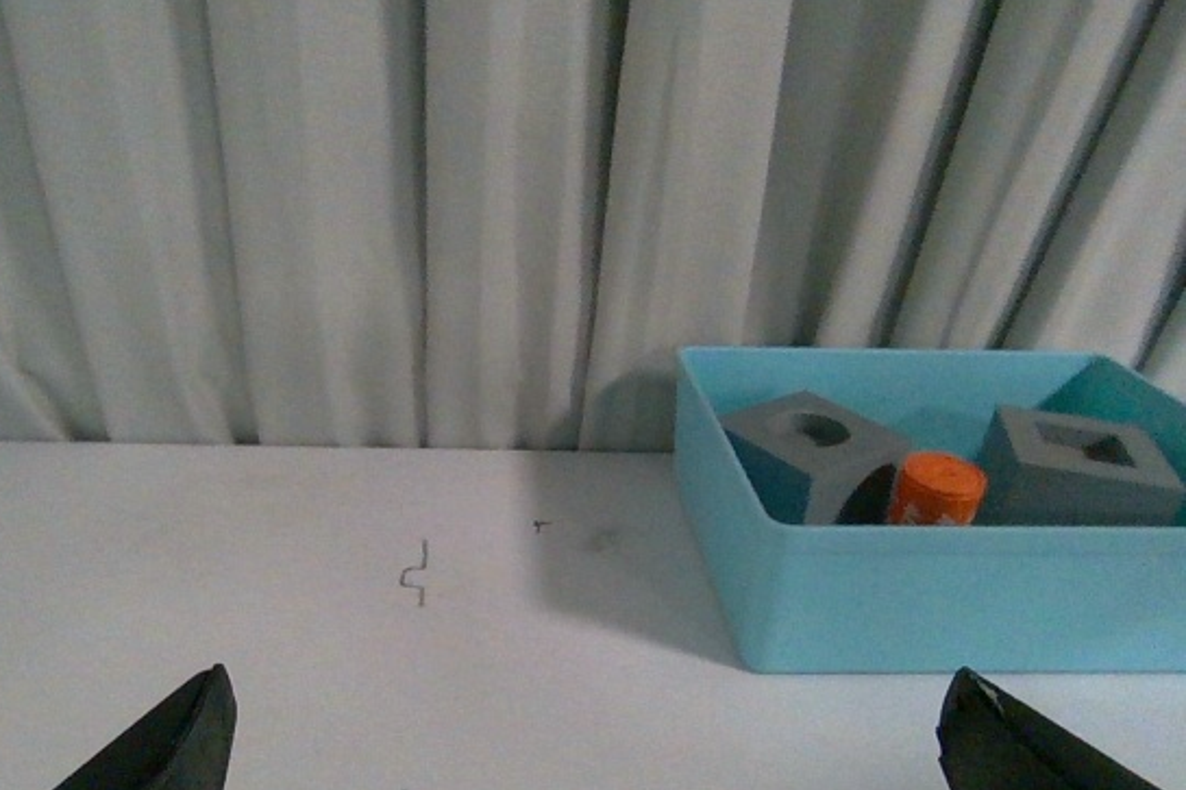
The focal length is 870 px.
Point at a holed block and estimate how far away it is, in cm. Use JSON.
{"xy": [821, 462], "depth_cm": 51.0}
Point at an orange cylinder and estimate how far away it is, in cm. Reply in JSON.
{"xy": [941, 488], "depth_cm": 48.7}
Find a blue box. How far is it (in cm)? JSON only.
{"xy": [817, 597], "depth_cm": 44.5}
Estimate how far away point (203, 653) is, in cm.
49.2
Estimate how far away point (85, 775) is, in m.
0.079
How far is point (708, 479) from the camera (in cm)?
53.8
